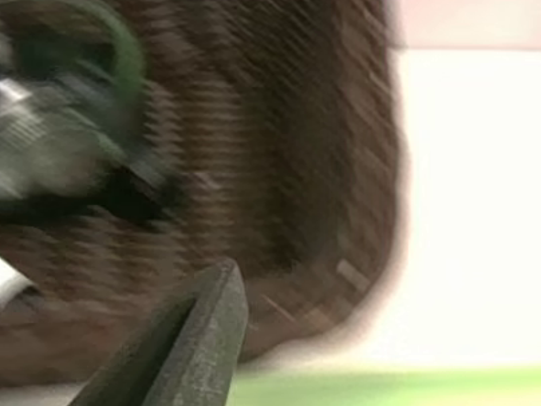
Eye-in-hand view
[request] What's the camera depth reading for the spot at pixel x=260, y=46 (cm)?
[reply] About 37.1 cm
[request] the camera and the spot at pixel x=536, y=204 more than 58 cm apart? Answer yes or no.
[reply] No
[request] Where along the depth axis is the spot at pixel x=303, y=304, counting from the camera (cm)?
[reply] About 22.4 cm
[request] Need the closer of the spot at pixel x=468, y=94 and the spot at pixel x=358, y=62 to the camera.
[reply] The spot at pixel x=358, y=62
[request] What's the range from the camera to the spot at pixel x=190, y=201 (cm)?
[reply] About 35.2 cm
[request] 25 cm — is the spot at pixel x=131, y=205 closer than that to the camera? Answer yes or no.
[reply] No
[request] What's the as-the-crow-flies distance from the spot at pixel x=131, y=205 to the spot at pixel x=468, y=94 (cm)?
[reply] About 15.1 cm
